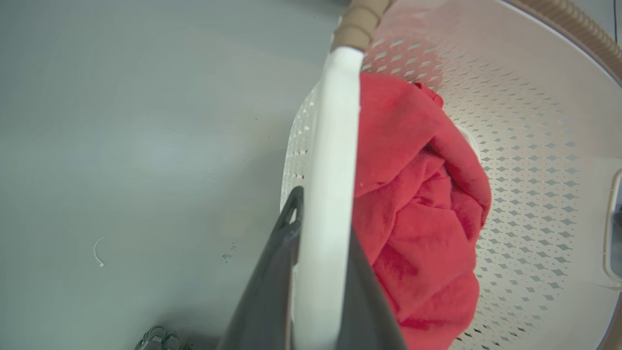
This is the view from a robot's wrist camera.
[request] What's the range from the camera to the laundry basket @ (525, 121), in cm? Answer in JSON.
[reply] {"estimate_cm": 22.5}
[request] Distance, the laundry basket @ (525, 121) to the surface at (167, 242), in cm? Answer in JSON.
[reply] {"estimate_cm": 46.1}
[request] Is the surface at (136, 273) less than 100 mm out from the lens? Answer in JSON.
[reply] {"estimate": false}
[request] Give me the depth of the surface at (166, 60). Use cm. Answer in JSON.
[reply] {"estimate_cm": 34.5}
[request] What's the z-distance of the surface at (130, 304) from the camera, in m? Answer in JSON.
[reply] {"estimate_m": 0.327}
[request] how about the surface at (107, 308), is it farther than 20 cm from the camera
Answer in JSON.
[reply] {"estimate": true}
